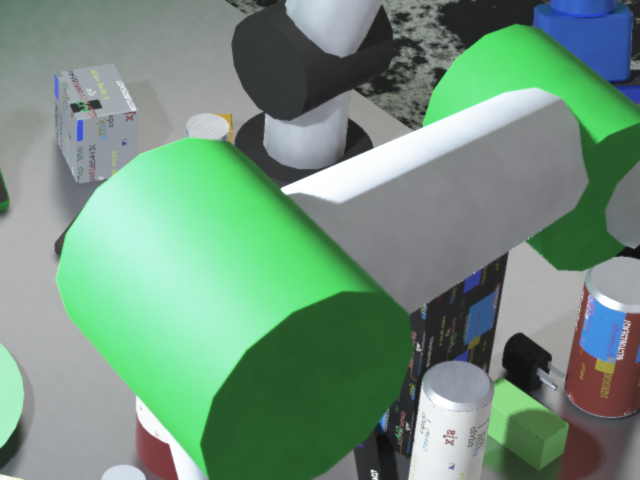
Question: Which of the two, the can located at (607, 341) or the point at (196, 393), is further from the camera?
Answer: the can located at (607, 341)

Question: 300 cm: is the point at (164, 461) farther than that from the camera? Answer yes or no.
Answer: no

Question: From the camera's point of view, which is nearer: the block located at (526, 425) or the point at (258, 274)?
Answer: the point at (258, 274)

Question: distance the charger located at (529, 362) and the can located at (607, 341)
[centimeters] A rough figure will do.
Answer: 8 cm

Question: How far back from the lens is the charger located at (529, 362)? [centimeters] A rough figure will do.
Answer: 178 cm

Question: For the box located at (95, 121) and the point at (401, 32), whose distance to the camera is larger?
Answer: the point at (401, 32)

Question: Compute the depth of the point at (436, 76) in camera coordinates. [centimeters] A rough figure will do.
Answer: 331 cm

